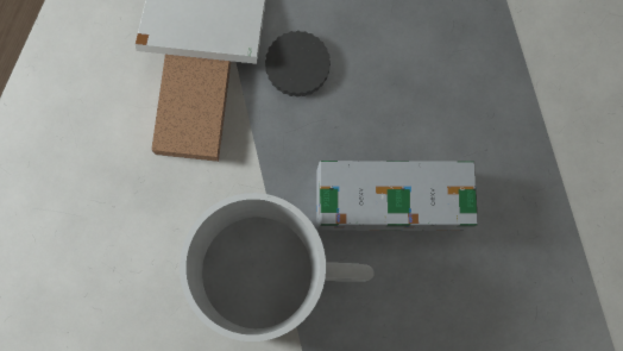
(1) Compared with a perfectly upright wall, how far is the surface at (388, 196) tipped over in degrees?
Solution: 90
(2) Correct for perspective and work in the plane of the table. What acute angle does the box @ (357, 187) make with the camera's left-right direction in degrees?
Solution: 0
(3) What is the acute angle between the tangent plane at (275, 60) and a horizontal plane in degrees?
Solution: 0
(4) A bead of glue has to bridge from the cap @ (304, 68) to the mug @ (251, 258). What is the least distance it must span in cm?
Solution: 9
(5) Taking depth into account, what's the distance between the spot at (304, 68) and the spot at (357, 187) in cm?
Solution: 11
